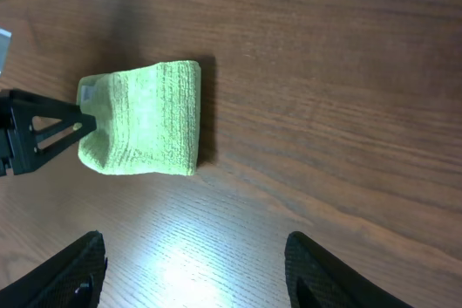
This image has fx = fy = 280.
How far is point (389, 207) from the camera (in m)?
0.23
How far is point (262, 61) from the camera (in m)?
0.28
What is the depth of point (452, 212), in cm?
21.5
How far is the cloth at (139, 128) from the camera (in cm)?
29.3
